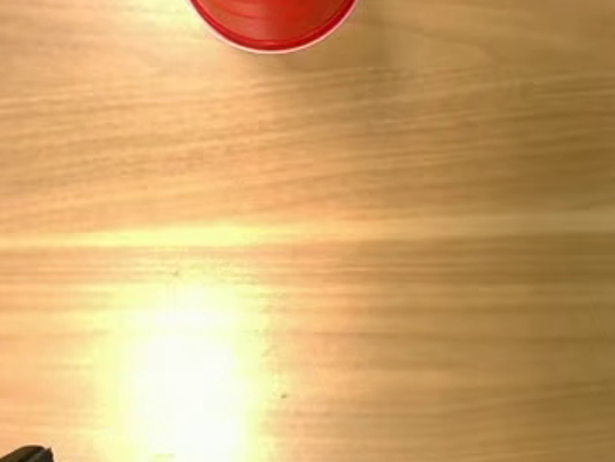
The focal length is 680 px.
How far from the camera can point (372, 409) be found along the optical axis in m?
0.338

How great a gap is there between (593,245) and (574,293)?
0.088 feet

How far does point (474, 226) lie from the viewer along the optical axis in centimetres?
33.8

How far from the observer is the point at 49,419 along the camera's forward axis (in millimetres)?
347

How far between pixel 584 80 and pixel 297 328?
0.640ft

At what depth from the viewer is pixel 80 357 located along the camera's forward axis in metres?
0.348

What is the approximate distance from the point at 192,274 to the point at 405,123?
13.2cm

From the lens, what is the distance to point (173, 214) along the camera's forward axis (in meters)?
0.347

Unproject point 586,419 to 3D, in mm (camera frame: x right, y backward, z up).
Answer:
(144, -332, -97)

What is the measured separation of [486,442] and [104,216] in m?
0.225

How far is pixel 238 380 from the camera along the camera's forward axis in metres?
0.343

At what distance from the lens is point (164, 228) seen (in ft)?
1.140

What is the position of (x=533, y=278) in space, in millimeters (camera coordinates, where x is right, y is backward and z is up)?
(116, -336, -24)

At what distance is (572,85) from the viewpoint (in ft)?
1.109

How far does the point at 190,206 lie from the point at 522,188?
0.554 ft

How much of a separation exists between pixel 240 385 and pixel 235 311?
3.8cm

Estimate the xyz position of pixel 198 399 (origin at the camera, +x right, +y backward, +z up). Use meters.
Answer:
(-0.054, -0.344, -0.085)

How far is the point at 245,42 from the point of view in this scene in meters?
0.343
